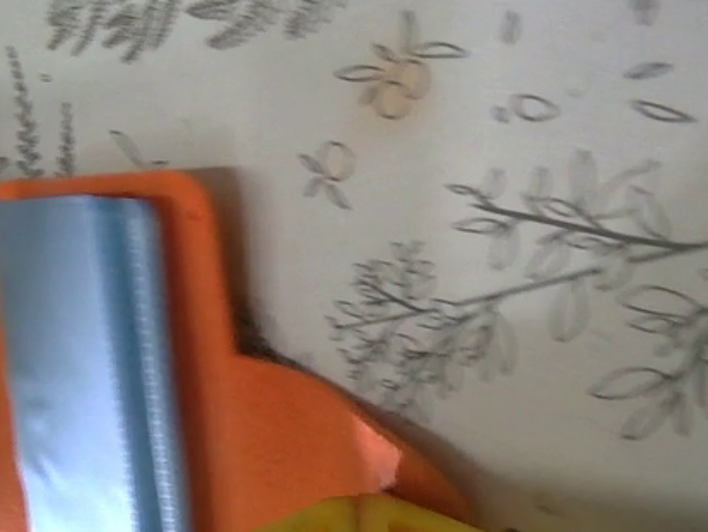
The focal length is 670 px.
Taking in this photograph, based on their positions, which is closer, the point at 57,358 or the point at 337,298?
the point at 337,298

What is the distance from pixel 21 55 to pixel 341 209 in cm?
10.2

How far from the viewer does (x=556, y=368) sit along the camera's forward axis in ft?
0.26

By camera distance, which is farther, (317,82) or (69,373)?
(69,373)

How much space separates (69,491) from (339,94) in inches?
3.80

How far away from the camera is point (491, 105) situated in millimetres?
81

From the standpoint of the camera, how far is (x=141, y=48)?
124 mm

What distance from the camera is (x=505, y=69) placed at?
0.259ft

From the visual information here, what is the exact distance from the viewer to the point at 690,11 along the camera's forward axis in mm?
66

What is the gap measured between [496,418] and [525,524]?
1.4 centimetres

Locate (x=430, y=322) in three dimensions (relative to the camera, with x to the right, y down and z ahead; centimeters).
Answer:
(1.0, 0.8, 9.0)

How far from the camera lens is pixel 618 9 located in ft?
0.23

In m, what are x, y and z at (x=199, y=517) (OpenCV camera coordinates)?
(-0.028, 0.045, 0.119)

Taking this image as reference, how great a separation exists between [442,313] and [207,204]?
4.4 centimetres

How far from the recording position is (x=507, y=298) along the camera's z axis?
8.2 centimetres

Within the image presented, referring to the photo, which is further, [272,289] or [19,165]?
[19,165]

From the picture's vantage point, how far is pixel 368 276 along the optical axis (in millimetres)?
96

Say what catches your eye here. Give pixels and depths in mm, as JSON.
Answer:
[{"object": "grey-blue pocket panel", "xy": [89, 365], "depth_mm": 120}]
